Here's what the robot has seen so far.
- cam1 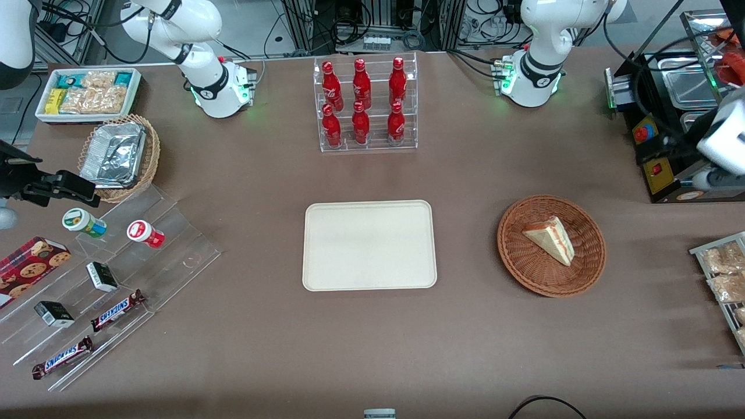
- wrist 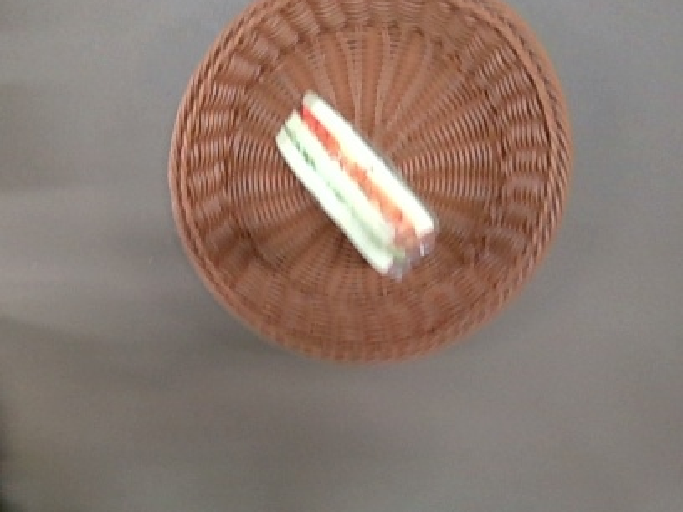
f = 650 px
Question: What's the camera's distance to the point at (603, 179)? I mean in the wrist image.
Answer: 556 millimeters

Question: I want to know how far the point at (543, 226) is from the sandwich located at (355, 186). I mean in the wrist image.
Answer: 153 millimeters

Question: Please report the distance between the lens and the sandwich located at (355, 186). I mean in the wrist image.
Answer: 451 millimeters

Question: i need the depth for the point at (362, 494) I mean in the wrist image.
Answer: 618 millimeters

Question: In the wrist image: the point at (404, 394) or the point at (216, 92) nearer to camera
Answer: The point at (216, 92)

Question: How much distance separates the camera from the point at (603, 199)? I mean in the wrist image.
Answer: 560 millimeters

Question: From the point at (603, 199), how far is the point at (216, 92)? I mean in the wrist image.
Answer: 323 millimeters

